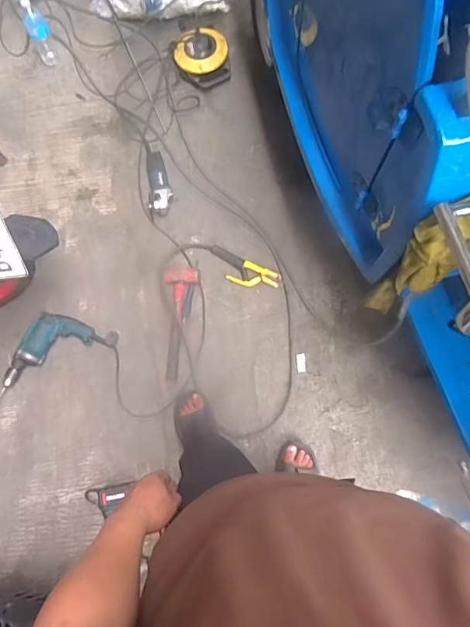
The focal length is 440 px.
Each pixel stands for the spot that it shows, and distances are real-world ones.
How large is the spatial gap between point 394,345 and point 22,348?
1.150 meters

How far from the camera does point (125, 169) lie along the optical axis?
1597 millimetres

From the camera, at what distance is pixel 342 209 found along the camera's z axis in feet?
3.512

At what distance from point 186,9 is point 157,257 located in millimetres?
960

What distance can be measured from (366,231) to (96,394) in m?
0.936

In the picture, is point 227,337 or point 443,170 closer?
point 443,170

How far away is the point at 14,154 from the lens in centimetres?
162.4

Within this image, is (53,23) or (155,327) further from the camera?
(53,23)

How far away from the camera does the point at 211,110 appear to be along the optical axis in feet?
5.356

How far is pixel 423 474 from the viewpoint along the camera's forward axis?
4.317 ft

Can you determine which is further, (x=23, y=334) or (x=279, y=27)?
(x=23, y=334)

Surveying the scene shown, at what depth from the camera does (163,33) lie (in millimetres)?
1710

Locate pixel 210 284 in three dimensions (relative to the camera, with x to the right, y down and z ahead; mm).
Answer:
(-86, -98, 1462)

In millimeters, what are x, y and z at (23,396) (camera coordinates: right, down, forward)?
(-674, 262, 1365)

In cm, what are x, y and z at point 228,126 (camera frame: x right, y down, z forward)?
(-2.9, -69.7, 162.9)

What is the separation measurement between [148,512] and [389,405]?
987mm

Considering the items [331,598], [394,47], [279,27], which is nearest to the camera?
[331,598]

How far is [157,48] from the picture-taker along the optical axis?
169.0cm

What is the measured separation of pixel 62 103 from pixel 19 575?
164.0 centimetres

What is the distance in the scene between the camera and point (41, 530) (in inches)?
50.18

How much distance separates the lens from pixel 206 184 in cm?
156.7

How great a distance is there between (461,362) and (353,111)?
0.652 meters

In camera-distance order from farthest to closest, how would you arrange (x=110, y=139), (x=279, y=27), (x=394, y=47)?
(x=110, y=139)
(x=279, y=27)
(x=394, y=47)
